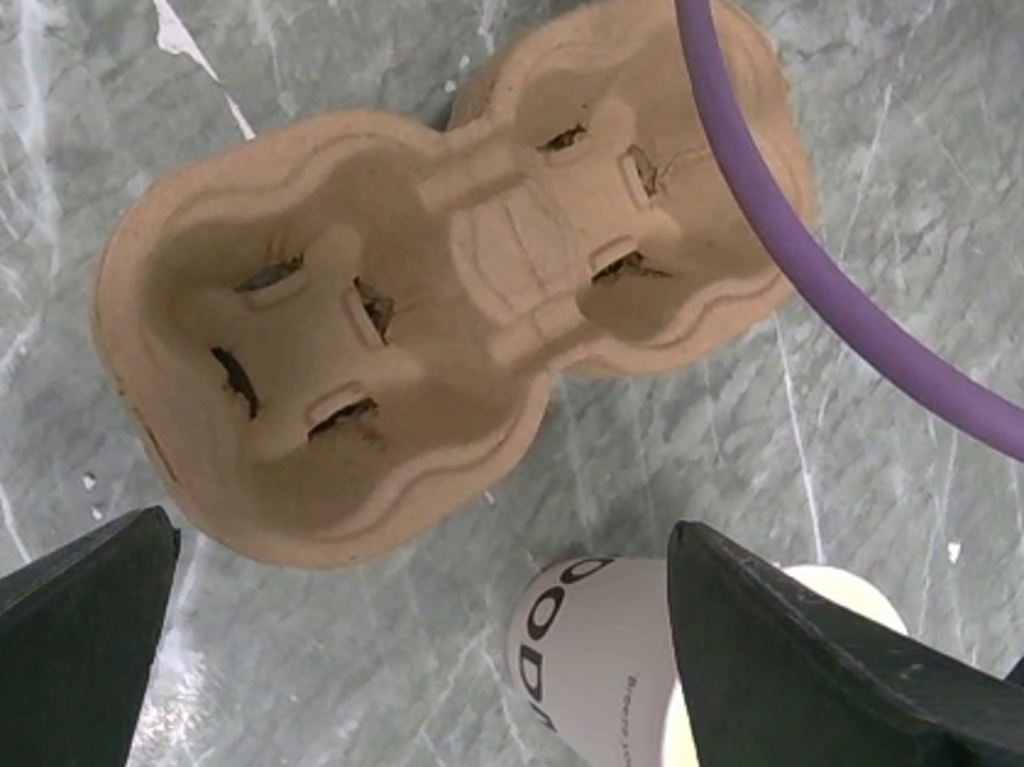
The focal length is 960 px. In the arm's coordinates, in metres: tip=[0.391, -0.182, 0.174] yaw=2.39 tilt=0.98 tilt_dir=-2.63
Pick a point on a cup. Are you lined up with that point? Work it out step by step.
Cup: pixel (590, 650)
Going straight down, the gripper lands at: (277, 507)
Offset right in the image ~ 0.093 m
Offset up in the image ~ -0.044 m
Image right, in the arm's axes = (cos(yaw), sin(yaw)) = (cos(2.39), sin(2.39)) = (-0.731, 0.683)
Image up, in the arm's axes = (-sin(yaw), cos(yaw)) = (-0.683, -0.731)
Move = offset right * image right + offset up * image up = 0.093 * (-0.731, 0.683) + (-0.044) * (-0.683, -0.731) = (-0.038, 0.096) m
New position = tip + move = (0.391, -0.182) + (-0.038, 0.096) = (0.353, -0.086) m
Length of the move = sqrt((-0.038)**2 + 0.096**2) = 0.103 m
Lined up (within 0.02 m)? 0.103 >= 0.02, so no
